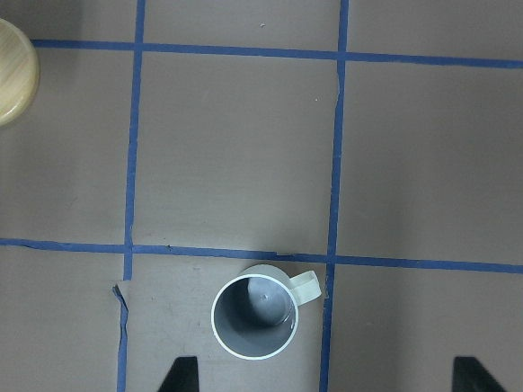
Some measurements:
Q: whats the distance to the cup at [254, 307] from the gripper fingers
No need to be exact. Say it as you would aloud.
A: Thirty-four centimetres
